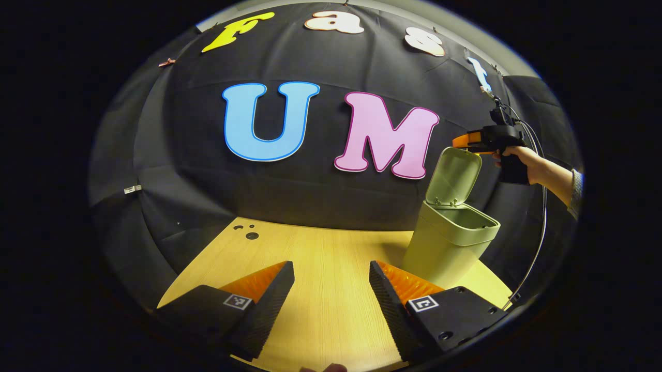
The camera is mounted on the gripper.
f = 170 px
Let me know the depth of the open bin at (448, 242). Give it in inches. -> 11.5 in.
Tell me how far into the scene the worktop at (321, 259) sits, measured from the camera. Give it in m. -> Depth: 0.526 m.
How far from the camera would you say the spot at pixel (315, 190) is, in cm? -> 59.4 cm, roughly.
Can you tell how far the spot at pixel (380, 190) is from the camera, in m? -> It's about 0.601 m away.
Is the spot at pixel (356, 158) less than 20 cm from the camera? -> No.
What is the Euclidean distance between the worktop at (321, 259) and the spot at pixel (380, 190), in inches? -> Looks like 13.9 in.
